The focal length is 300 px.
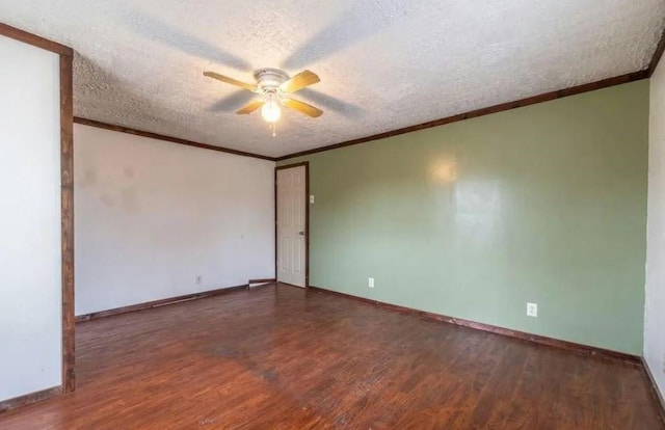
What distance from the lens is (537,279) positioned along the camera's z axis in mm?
2863

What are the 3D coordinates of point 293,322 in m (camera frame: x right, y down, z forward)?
(-0.44, 1.22, 3.44)

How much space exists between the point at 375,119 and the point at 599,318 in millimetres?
2825

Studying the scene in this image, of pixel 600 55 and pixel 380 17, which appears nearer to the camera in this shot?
pixel 380 17

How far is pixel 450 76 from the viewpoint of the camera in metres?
2.45

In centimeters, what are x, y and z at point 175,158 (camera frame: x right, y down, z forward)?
(-225, -81, 431)

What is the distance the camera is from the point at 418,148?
3742 mm

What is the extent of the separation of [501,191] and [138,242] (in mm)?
4386

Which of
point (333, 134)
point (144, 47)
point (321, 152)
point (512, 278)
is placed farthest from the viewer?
point (321, 152)

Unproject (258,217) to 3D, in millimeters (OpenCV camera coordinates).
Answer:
(-1321, 46, 5367)

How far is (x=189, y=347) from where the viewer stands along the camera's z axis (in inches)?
109

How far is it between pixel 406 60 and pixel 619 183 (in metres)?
2.05

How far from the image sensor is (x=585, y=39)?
1.96 m

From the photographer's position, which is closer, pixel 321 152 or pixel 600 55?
pixel 600 55

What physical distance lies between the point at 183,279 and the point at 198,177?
153 cm

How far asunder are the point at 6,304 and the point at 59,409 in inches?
28.4

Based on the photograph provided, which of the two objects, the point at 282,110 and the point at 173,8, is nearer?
the point at 173,8

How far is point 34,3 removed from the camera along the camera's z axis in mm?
1646

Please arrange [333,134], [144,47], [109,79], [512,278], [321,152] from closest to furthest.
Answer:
1. [144,47]
2. [109,79]
3. [512,278]
4. [333,134]
5. [321,152]

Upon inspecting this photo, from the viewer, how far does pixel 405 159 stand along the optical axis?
3861 mm

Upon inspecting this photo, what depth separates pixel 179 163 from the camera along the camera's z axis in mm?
4355

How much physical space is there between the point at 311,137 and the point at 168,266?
2688 mm

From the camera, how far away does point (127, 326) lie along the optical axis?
3.28 metres
